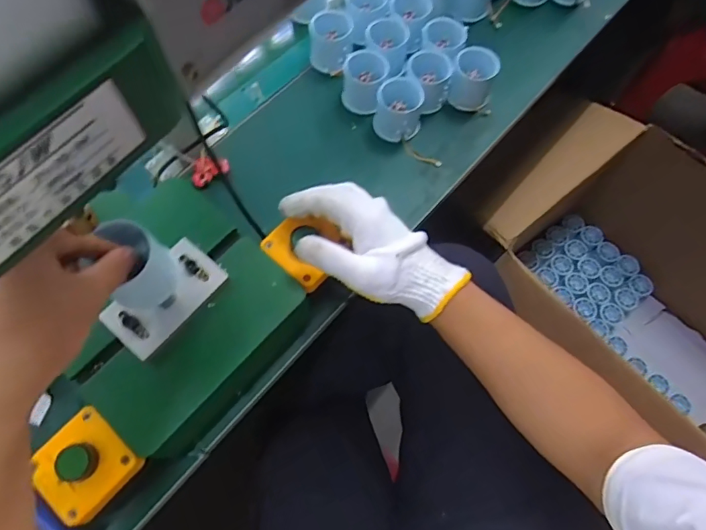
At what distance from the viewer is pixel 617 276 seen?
123.6 cm

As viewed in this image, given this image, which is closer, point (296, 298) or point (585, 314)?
point (296, 298)

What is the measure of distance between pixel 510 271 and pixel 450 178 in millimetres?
345

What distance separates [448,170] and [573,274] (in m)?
0.814

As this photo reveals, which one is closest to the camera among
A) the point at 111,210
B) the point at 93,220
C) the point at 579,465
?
the point at 93,220

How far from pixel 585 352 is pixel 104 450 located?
2.315ft

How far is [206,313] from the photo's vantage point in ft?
1.387

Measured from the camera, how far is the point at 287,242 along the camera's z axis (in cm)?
45.5

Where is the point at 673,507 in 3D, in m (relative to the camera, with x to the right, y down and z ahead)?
(0.220, 0.166, 0.324)

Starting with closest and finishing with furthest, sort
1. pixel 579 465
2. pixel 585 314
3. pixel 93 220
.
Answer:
pixel 93 220 < pixel 579 465 < pixel 585 314

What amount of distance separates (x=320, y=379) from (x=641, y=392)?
52.9cm

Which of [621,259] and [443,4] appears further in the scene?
[621,259]

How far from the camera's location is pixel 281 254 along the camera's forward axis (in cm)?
45.3

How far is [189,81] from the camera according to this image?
205 mm

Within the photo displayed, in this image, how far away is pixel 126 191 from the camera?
502mm

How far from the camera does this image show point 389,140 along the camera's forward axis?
0.575 metres

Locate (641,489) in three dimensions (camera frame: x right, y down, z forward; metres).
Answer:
(0.215, 0.168, 0.353)

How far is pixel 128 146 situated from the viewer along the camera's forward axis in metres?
0.188

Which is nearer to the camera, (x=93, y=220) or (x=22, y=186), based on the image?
(x=22, y=186)

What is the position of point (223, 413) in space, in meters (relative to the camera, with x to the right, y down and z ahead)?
(-0.126, 0.144, 0.461)

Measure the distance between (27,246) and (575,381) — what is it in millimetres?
426

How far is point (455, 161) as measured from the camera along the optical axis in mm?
565

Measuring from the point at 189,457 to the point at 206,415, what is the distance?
0.130ft
